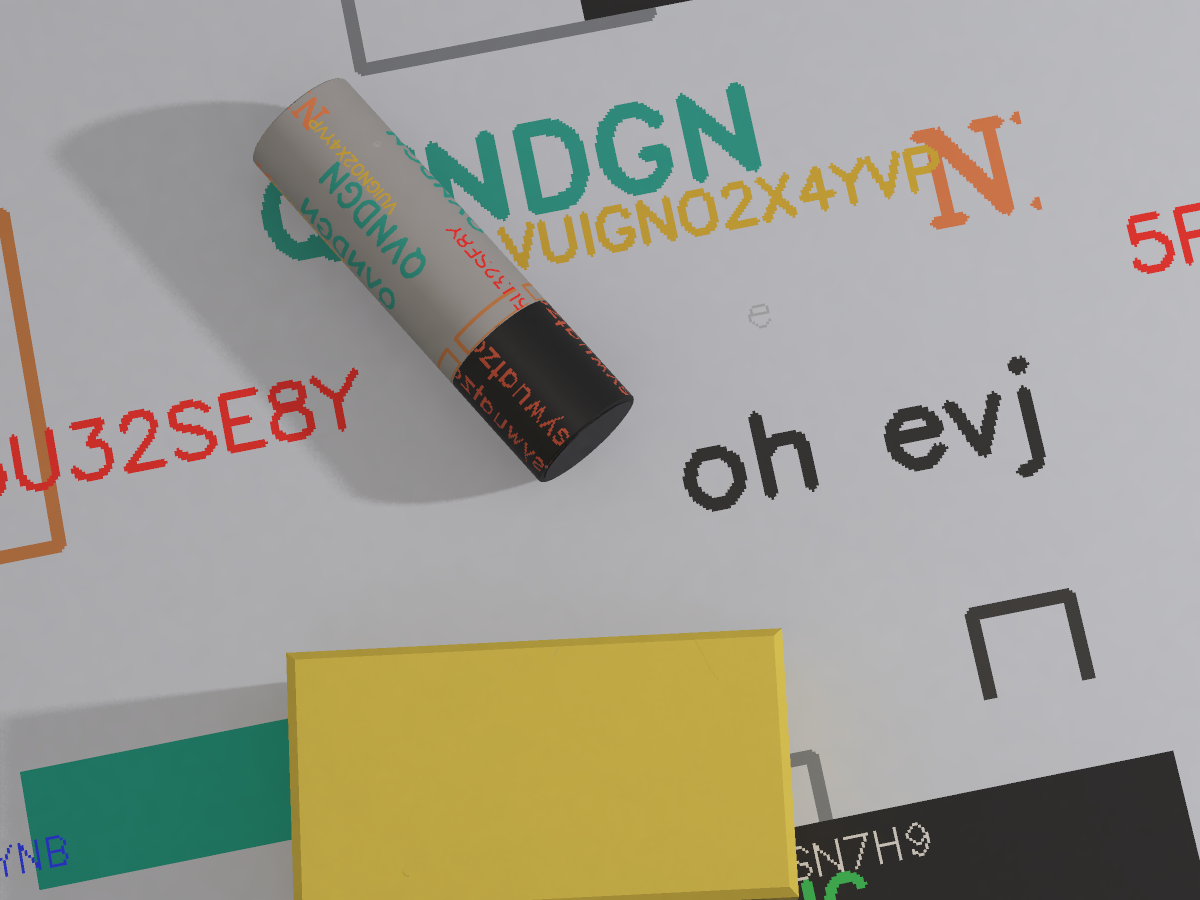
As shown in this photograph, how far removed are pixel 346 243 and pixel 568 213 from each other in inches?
1.42

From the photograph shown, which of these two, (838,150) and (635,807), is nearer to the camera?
(635,807)

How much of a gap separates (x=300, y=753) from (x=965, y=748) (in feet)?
0.32

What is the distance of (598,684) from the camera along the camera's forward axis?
1.703 feet

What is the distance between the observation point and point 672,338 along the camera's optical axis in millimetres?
554

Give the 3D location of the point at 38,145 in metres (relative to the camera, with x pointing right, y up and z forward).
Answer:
(-0.084, 0.046, 0.562)

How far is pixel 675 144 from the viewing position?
0.56 metres

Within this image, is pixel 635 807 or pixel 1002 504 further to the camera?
pixel 1002 504

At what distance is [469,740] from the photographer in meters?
0.52

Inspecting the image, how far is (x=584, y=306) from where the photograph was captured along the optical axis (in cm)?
55.6

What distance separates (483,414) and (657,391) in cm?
2.8

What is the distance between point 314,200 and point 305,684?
7.3 centimetres

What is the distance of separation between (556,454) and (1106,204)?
3.68 inches

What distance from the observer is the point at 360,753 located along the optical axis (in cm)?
51.7

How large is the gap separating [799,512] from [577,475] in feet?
0.11

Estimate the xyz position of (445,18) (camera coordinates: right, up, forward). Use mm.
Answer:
(-23, 65, 567)

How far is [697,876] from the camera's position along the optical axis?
513 mm

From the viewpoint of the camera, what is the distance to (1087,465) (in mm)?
550

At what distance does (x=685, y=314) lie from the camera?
1.822ft

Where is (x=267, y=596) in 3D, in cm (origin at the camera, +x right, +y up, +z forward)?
(-4.8, -2.1, 54.5)

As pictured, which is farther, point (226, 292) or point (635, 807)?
point (226, 292)
